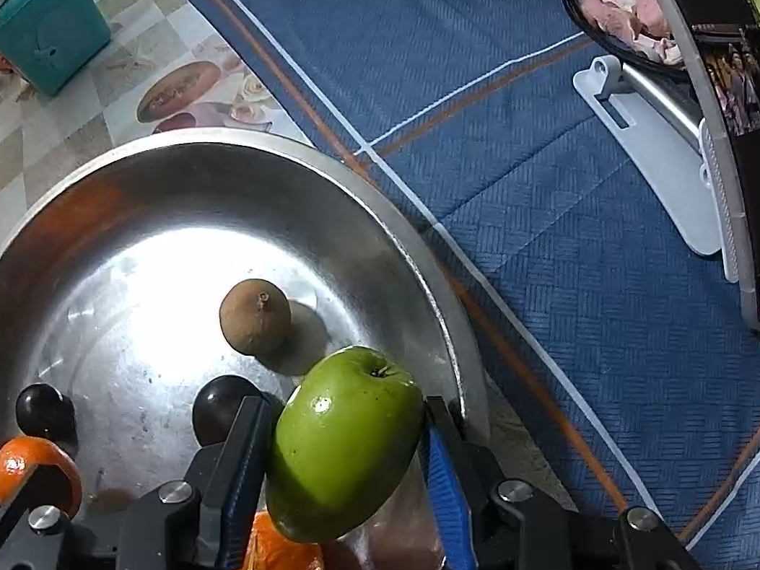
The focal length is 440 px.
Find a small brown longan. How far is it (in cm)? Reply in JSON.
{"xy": [254, 312], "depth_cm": 14.6}
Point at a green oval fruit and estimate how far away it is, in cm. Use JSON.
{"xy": [346, 436], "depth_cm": 9.9}
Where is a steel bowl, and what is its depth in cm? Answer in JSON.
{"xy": [97, 302], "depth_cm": 18.4}
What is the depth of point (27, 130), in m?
0.242
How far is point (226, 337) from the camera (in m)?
0.151
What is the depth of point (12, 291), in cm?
17.2
